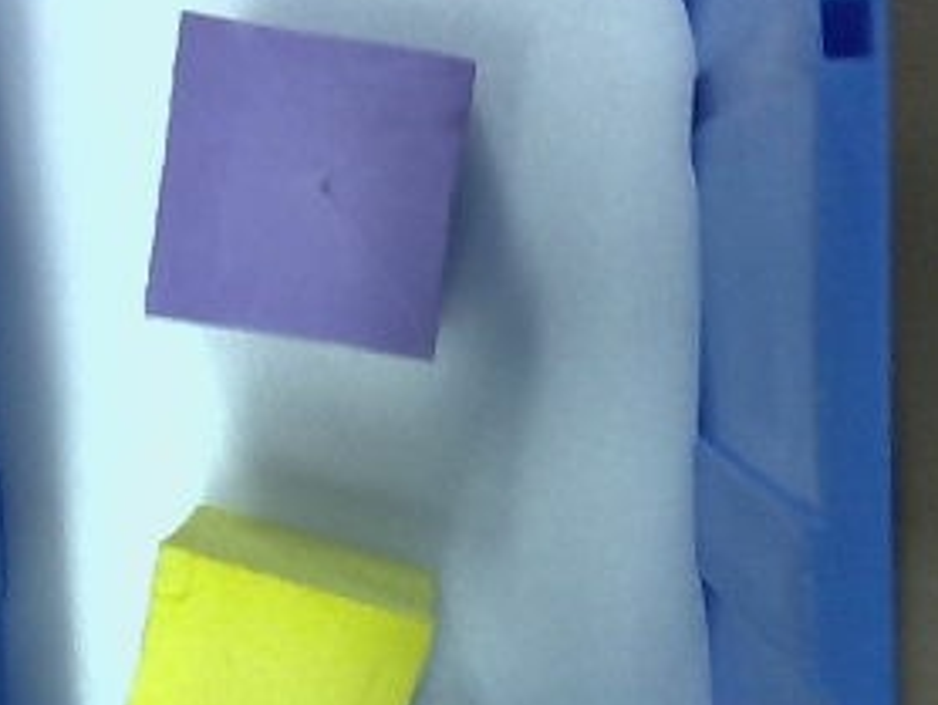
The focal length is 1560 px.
Operator: Could the gripper sweep through the whole right half of the photo and hit the purple block located at (315, 143)?
Robot: no
Operator: What sign is the yellow block located at (285, 649)'s horizontal offset from centre if rightward counts as positive, positive or negative?
Robot: negative
